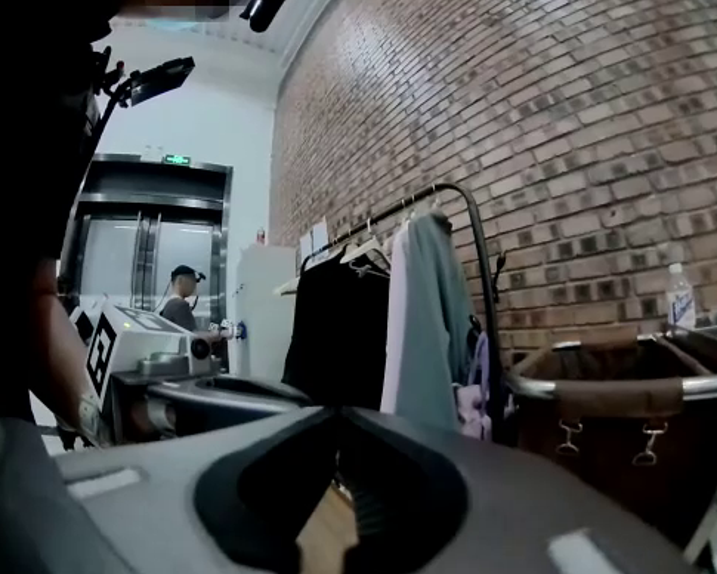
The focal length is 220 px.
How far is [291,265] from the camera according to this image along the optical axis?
191.6 centimetres

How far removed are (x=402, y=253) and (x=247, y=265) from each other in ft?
5.455

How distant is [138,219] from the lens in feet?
6.109

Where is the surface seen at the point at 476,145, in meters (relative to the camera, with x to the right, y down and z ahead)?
(0.447, -0.528, 0.721)

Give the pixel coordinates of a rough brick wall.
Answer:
[574, 99]

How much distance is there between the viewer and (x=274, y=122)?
3.037 meters

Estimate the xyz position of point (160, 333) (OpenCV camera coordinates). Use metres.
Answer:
(-0.164, 0.037, 0.143)

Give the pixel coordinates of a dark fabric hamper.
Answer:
[618,416]

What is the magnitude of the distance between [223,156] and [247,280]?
2131 mm

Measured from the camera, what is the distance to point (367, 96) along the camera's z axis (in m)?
1.229

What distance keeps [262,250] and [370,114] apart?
1311 mm

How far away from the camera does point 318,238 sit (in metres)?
1.644

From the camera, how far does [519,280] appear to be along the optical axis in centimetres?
62.3

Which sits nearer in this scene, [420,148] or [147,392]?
[147,392]

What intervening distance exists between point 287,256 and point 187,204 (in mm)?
1662

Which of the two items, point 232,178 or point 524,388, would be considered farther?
point 232,178

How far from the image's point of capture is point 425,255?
42.5cm

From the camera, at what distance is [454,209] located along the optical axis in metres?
0.807

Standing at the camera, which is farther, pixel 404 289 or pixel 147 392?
pixel 404 289
